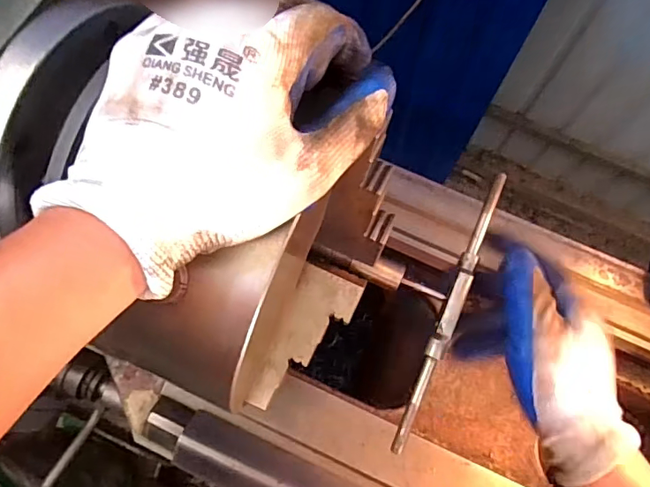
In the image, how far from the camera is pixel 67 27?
0.270 m

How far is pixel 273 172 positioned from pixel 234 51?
0.045 meters

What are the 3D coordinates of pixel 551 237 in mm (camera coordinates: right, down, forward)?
(262, -7, 573)

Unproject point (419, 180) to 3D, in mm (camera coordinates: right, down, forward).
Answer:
(112, -75, 593)

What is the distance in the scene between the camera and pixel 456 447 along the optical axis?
56.4 centimetres

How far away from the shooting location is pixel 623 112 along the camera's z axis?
1.255 metres

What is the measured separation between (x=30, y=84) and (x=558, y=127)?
1425 mm

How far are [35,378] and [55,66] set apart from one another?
6.79 inches

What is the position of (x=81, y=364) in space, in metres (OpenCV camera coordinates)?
(-0.289, 0.144, 0.588)

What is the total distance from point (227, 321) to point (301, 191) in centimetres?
7.8

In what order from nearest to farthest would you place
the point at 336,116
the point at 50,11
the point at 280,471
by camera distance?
the point at 336,116 < the point at 50,11 < the point at 280,471

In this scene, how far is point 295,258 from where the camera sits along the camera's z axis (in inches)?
11.52

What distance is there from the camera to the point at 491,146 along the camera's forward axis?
5.100 feet

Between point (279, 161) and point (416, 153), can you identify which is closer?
point (279, 161)

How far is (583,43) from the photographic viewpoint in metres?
1.148

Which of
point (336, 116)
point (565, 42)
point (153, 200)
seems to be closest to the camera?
point (153, 200)

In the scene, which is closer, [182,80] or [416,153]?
[182,80]

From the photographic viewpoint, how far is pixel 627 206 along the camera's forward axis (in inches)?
58.63

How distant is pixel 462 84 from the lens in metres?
1.190

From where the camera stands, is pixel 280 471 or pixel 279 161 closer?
pixel 279 161

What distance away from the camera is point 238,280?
0.228 meters

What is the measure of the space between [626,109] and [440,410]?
1.055 metres

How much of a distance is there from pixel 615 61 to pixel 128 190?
1288 mm
